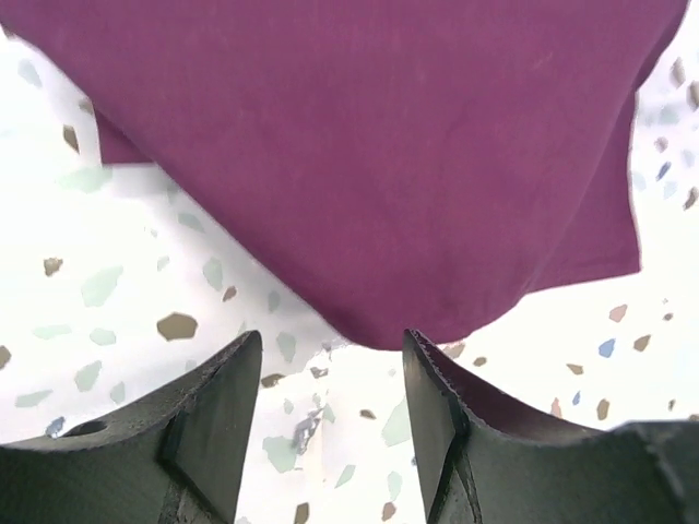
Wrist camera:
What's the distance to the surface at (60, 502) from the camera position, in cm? 5.0
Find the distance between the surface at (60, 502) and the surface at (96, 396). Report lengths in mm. 182
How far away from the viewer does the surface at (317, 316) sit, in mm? 237
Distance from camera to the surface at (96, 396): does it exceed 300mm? no
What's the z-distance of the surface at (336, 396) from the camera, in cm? 23.8
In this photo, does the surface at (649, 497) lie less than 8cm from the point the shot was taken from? yes
